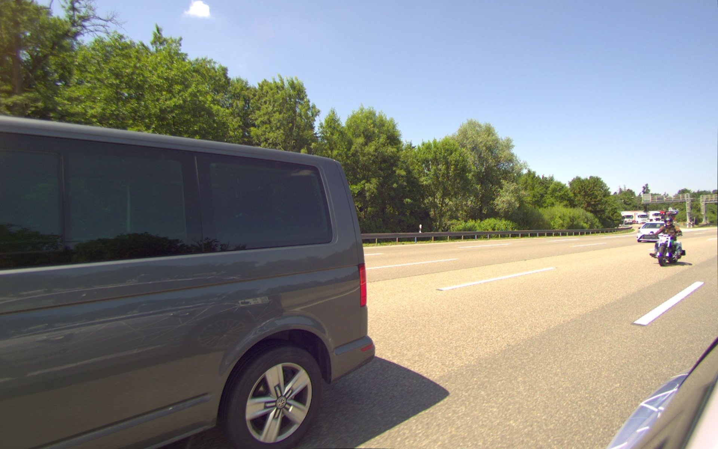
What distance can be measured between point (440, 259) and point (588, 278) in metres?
5.46

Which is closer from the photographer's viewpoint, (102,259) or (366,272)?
(102,259)

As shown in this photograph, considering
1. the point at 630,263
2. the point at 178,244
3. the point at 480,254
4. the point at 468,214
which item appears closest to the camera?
the point at 178,244

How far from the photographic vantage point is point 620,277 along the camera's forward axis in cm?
975

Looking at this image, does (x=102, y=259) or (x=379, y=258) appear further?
(x=379, y=258)

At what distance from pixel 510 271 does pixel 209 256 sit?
10344 mm

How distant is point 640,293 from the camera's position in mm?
7579

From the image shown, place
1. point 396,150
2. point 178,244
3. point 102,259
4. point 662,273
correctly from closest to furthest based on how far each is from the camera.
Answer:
point 102,259 < point 178,244 < point 662,273 < point 396,150

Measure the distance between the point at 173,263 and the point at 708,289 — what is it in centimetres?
1069

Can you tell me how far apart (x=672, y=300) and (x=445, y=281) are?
4.30m

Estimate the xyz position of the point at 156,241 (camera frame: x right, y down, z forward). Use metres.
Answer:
(-1.04, 0.11, 1.96)

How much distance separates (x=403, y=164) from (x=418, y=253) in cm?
1629

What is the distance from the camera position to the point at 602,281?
8.98 meters

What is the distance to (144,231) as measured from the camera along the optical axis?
1.87 metres

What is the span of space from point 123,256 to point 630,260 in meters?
16.5

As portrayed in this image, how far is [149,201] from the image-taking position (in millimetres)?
1935

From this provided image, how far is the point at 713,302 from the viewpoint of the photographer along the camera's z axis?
6.74 metres

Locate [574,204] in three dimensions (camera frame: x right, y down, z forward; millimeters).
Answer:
(41941, -2977, 70601)

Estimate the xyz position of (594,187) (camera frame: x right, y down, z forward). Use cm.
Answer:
(4489, -589, 6930)

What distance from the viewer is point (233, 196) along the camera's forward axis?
219cm

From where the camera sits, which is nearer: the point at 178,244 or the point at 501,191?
the point at 178,244

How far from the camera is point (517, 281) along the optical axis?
9093 millimetres

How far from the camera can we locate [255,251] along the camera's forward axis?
2.23 meters
